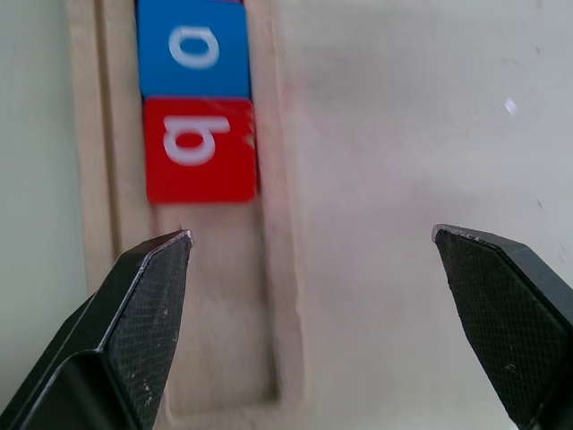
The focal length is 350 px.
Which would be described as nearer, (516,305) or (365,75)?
(516,305)

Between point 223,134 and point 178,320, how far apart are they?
52mm

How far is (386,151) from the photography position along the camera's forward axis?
0.123 m

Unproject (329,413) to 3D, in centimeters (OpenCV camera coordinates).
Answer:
(1.5, 6.3, 11.0)

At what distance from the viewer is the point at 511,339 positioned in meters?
0.069

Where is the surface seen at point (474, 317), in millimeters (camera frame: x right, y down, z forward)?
(45, 24, 82)

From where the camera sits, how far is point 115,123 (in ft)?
0.328

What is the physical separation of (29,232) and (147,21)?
0.227ft

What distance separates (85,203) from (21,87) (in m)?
0.040

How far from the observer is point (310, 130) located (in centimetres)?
11.7

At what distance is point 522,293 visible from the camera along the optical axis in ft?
0.216

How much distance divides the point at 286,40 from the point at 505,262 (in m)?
0.093

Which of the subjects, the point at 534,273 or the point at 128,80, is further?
the point at 128,80

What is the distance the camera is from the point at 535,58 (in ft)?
0.456

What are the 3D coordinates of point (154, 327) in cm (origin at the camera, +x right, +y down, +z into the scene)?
(-2.6, 2.3, 7.2)

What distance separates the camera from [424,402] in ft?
0.368

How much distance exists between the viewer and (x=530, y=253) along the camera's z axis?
2.85 inches

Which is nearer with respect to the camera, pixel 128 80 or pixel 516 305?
pixel 516 305

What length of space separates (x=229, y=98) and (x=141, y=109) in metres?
0.026

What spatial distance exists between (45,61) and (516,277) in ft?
0.439

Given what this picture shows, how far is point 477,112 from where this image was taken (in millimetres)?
132
